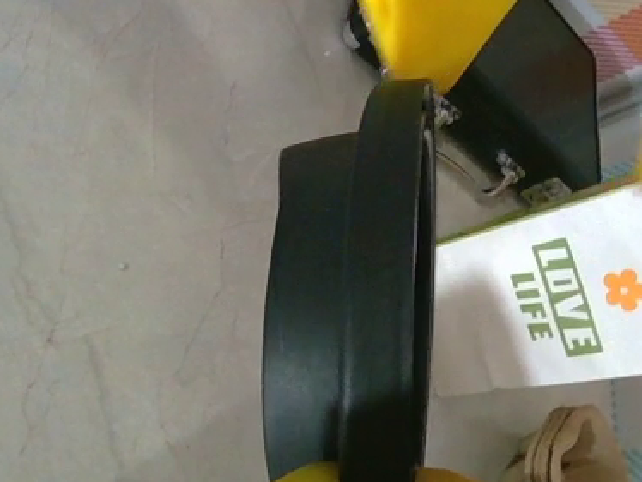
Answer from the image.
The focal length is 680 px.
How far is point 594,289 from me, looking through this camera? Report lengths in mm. 393 millimeters from the camera.
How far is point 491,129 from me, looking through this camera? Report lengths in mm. 569 millimeters from the camera.
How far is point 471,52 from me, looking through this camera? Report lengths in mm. 135 millimeters from the camera.
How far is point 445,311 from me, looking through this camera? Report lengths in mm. 471 millimeters from the camera.
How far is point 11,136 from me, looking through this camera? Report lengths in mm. 340 millimeters from the camera.
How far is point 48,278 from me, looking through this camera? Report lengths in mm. 332 millimeters from the camera.
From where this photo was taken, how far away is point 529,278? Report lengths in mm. Around 419 millimeters.
